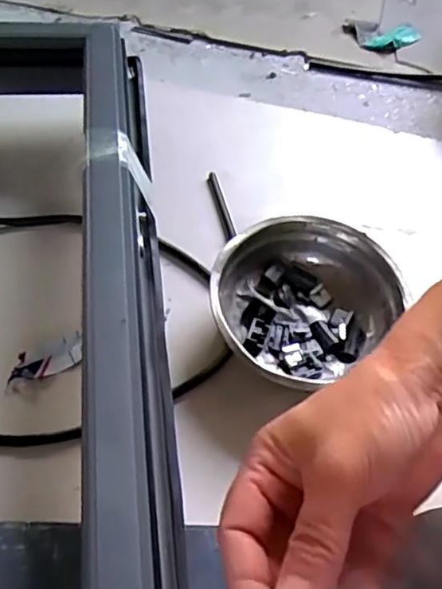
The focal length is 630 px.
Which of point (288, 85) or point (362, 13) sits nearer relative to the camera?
point (288, 85)

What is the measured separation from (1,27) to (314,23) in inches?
20.07

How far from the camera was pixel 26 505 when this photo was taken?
0.50 meters

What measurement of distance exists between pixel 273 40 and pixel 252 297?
1.612 feet

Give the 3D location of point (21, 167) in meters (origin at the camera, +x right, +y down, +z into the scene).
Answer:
(-0.234, -0.149, 0.716)

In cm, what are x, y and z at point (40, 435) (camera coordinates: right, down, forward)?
(-15.4, 12.0, 53.3)

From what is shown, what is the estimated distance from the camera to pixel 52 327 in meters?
0.59

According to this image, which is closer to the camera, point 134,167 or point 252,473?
point 252,473

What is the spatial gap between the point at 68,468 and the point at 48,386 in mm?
80

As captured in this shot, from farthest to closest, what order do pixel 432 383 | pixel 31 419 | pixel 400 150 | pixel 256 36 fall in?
pixel 256 36, pixel 400 150, pixel 31 419, pixel 432 383

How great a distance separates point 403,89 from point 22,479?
2.349 ft

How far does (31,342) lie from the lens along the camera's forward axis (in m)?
0.58

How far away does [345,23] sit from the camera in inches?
37.65

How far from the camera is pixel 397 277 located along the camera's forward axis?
2.008 feet

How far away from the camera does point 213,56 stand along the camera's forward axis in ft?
2.95

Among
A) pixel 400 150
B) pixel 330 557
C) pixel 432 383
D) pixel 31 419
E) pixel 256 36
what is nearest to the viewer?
pixel 330 557

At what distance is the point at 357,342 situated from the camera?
0.61m

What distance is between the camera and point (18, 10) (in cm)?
92.7

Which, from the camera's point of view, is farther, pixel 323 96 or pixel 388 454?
pixel 323 96

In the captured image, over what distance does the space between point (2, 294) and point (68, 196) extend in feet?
0.48

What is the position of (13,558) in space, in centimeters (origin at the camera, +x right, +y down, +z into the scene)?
(-13.8, 17.5, 41.9)

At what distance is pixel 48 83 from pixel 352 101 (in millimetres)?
416

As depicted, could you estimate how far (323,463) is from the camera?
26.8 centimetres
